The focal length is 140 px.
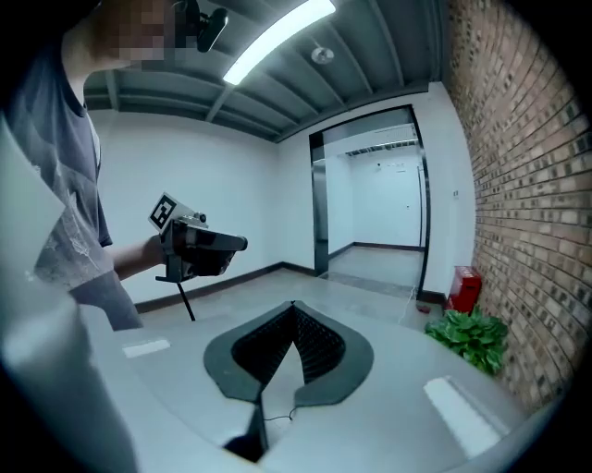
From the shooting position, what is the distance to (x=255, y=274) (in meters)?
2.51

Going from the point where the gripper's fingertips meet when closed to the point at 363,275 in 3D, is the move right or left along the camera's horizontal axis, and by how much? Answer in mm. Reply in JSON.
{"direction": "right", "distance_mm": 1285}

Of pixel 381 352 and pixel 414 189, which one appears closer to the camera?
pixel 381 352

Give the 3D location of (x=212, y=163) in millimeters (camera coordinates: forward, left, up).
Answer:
(1857, 1288, 1099)

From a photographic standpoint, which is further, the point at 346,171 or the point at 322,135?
the point at 346,171

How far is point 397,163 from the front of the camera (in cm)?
358.1

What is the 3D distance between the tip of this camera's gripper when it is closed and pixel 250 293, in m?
2.16

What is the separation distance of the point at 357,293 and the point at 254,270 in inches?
70.70

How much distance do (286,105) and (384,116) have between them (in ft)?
4.96

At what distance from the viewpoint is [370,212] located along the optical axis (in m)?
4.39

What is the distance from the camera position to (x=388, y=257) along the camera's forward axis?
10.834ft

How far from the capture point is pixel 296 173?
2.53m

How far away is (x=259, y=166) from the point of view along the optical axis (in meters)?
2.50

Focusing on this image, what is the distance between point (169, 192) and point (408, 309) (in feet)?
10.99

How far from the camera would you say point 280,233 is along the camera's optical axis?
2943 millimetres

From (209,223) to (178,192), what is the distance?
2.017 feet

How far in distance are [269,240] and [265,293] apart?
1.09 m

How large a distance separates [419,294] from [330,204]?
2.66 meters

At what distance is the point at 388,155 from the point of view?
12.231 ft

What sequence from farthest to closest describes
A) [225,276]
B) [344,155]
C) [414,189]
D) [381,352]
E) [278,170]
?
1. [344,155]
2. [414,189]
3. [278,170]
4. [225,276]
5. [381,352]

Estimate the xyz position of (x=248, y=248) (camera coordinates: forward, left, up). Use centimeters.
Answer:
(240.8, 83.2, -27.2)

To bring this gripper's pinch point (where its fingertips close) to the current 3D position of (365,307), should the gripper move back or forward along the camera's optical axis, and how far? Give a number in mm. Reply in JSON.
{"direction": "forward", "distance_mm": 1398}

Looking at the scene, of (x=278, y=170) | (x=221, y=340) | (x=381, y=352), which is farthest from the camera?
(x=278, y=170)

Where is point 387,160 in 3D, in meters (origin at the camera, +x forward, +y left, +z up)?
(3.781, -2.990, 2.396)

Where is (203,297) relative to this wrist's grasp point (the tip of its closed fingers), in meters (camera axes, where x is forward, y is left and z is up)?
(1.634, 1.350, -0.895)

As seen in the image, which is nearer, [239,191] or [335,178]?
[239,191]

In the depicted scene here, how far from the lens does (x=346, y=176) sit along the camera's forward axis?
13.937 ft
